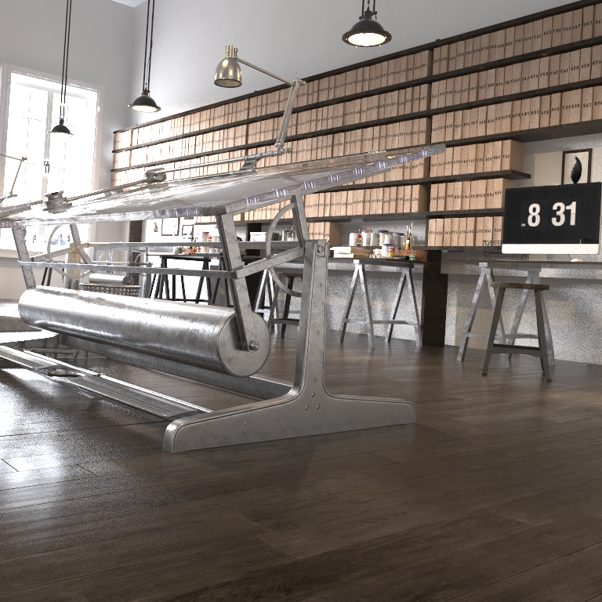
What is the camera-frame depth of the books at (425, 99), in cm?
567.6
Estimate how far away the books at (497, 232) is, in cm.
508.5
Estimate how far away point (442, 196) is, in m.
5.447
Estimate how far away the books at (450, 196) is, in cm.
542.3
